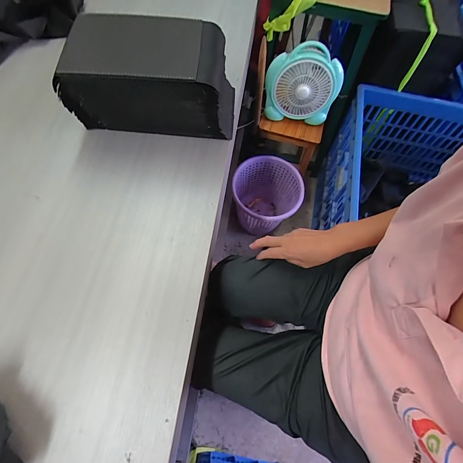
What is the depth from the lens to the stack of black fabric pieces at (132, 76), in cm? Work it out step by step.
Edges: (53, 76), (234, 90)
True size across the line of sight ≈ 33.9 cm
Size in pixels = √((234 − 53)² + (90 − 76)²) = 182 px
Focal length ≈ 290 px
Distance = focal length × true size / size in pixels = 290 × 33.9 / 182 = 54.0 cm
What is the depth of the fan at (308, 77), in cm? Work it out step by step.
Edges: (310, 40), (311, 125)
True size across the line of sight ≈ 28.2 cm
Size in pixels = √((311 − 310)² + (125 − 40)²) = 85 px
Distance = focal length × true size / size in pixels = 290 × 28.2 / 85 = 96.2 cm
